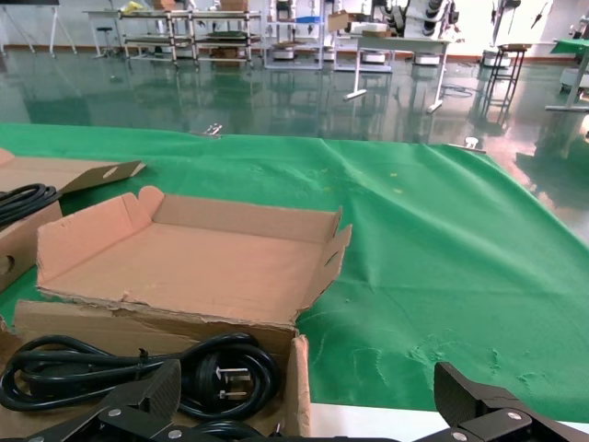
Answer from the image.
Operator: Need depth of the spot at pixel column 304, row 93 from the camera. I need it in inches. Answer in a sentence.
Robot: Relative to the camera, the spot at pixel column 304, row 93 sits at a depth of 146.1in.
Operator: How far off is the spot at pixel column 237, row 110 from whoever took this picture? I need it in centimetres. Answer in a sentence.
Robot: The spot at pixel column 237, row 110 has a depth from the camera of 326.7cm.
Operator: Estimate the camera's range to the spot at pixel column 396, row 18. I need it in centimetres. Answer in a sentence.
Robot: The spot at pixel column 396, row 18 has a depth from the camera of 287.9cm.
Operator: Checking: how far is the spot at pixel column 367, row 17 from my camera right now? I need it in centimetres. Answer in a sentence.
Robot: The spot at pixel column 367, row 17 appears at a camera distance of 337.0cm.
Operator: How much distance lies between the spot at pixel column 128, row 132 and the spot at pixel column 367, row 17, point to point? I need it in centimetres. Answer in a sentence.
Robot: From the spot at pixel column 128, row 132 to the spot at pixel column 367, row 17 it is 329.9cm.
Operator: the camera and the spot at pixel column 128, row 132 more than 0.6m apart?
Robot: Yes
